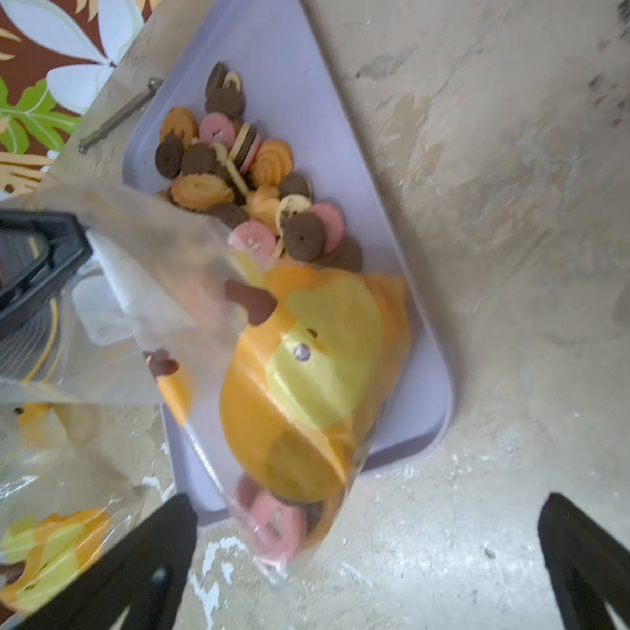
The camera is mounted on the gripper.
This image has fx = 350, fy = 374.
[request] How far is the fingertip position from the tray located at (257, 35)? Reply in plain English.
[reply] The tray located at (257, 35) is 34 cm away.
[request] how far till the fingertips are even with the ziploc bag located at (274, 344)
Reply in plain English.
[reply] Around 6 cm forward.
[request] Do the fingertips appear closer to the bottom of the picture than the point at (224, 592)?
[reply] No.
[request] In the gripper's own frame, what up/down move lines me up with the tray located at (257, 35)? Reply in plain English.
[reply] It's 15 cm up in the gripper's frame.
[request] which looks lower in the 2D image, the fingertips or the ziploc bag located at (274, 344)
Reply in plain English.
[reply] The fingertips are lower in the 2D image.
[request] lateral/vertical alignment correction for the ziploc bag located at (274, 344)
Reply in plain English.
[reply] 4 cm left and 2 cm up, roughly.
